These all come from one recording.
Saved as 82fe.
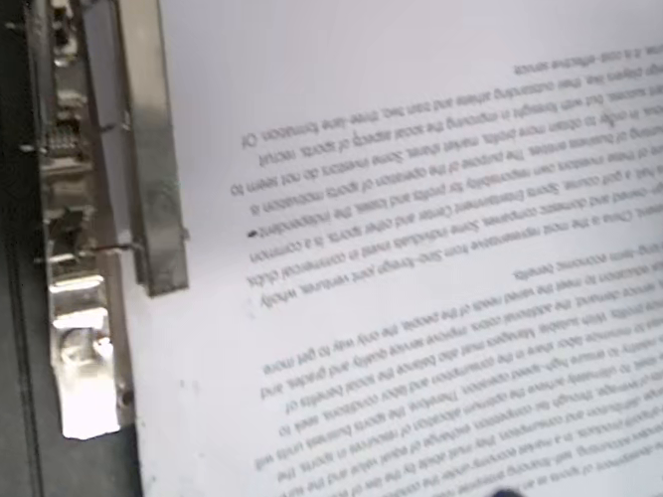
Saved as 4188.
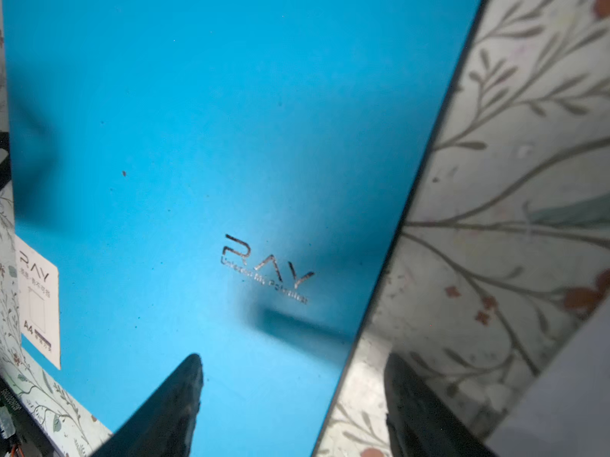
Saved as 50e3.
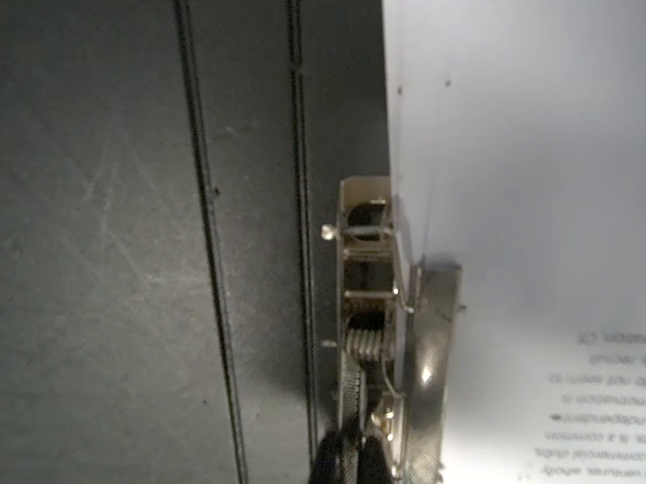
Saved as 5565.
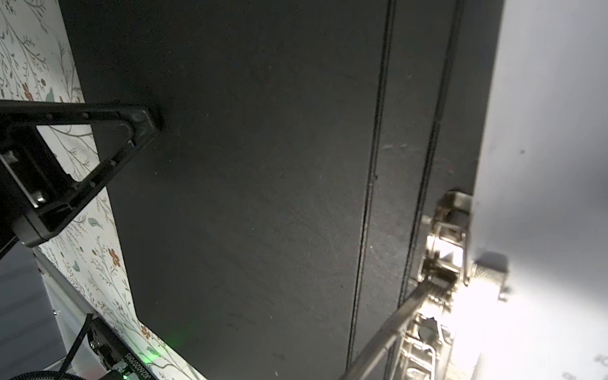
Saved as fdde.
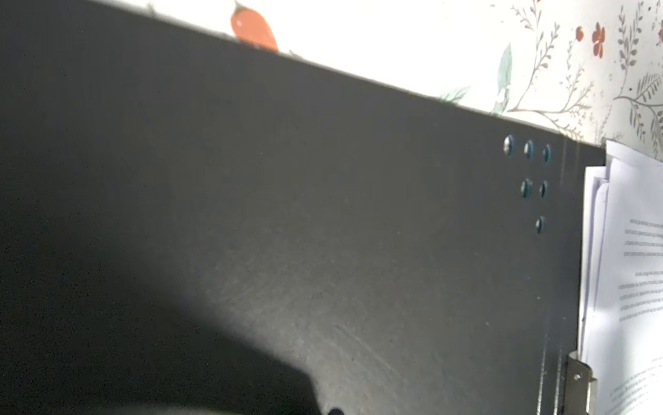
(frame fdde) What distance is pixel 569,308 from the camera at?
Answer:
18.5cm
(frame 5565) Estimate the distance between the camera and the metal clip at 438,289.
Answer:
11.5cm
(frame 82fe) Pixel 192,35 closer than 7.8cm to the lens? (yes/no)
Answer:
no
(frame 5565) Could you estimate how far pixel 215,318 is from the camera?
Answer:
23.5cm
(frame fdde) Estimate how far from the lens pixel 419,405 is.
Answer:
11.9cm
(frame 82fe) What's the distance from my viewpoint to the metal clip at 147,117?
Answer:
14.6cm
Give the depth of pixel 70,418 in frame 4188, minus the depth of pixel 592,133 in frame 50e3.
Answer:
17.3cm
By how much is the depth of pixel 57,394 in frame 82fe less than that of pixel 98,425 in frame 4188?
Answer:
6.6cm
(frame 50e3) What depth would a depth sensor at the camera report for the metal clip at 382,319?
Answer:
8.5cm
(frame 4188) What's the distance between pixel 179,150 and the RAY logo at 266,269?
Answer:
6.0cm
